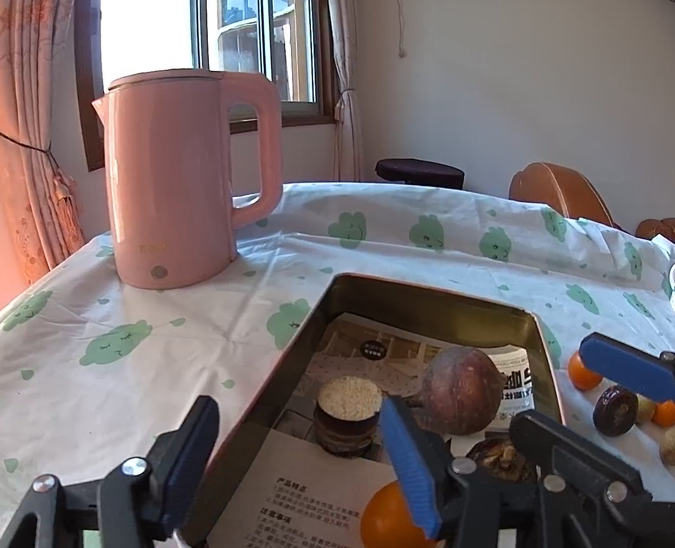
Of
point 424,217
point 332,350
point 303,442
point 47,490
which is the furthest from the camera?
point 424,217

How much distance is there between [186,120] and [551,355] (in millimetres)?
373

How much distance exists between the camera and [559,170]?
49.15 inches

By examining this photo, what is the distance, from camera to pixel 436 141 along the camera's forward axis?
228.4 cm

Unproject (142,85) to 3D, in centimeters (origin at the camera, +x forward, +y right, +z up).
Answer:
(21.4, -16.0, 17.3)

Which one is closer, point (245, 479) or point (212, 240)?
point (245, 479)

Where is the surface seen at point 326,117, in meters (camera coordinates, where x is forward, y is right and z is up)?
(2.091, -0.051, 1.084)

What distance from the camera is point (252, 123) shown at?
56.31 inches

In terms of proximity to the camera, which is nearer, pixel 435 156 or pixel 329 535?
pixel 329 535

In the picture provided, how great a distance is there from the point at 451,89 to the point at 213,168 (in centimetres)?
240.8

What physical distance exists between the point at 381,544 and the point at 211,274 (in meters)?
0.29

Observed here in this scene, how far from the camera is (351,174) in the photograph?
231.9 centimetres

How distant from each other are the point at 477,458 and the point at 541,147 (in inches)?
101.97

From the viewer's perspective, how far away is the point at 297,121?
178.4 cm

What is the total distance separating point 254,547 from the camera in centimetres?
10.1

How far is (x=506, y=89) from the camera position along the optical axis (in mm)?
1906

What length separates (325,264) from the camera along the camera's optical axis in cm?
33.8

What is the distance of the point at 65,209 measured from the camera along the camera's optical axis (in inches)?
23.31

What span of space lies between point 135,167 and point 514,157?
2527mm

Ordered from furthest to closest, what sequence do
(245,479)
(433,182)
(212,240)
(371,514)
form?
(433,182), (212,240), (245,479), (371,514)

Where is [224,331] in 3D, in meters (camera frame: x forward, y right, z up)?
(0.238, -0.087, -0.044)

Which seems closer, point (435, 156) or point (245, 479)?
point (245, 479)

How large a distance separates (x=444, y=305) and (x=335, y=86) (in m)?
2.30
